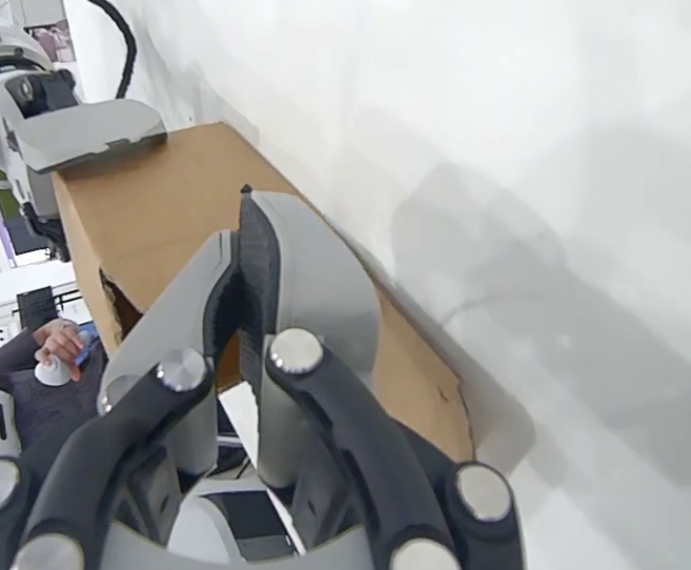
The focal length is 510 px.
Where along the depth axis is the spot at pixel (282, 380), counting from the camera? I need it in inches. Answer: 3.1 in
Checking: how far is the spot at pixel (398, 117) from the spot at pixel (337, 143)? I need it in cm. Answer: 3.3 cm
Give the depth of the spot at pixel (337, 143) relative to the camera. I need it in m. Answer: 0.155 m
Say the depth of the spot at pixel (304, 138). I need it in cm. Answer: 17.1 cm
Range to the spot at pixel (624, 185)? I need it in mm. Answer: 86 mm
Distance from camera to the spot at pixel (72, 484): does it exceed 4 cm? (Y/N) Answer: Y
